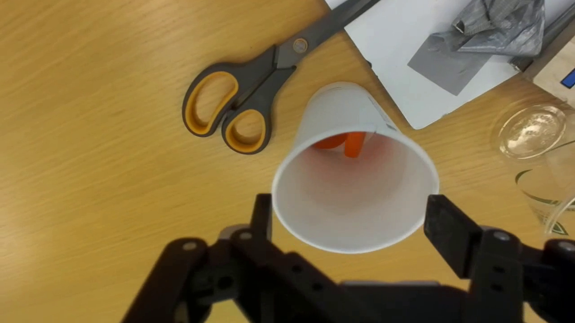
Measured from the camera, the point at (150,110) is 11.2 inches away.
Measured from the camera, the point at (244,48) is 9.8 inches away.
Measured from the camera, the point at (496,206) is 12.2 inches away.
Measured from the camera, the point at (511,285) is 3.4 inches away.
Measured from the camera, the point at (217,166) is 12.2 inches away.
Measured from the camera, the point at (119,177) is 12.9 inches away.
